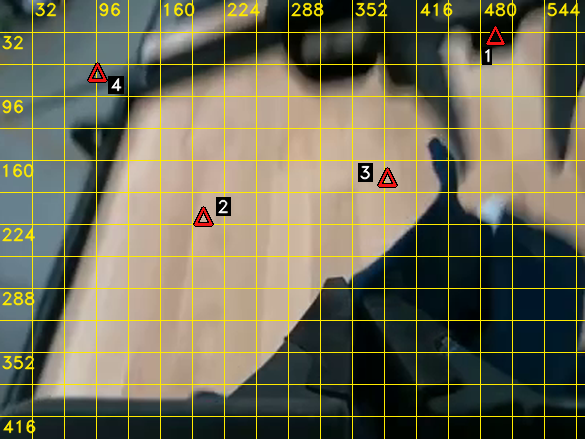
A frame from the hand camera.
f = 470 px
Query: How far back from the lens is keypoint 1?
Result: 201 mm
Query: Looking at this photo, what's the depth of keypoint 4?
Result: 3198 mm
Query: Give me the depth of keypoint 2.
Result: 558 mm
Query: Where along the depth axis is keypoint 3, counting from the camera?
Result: 476 mm
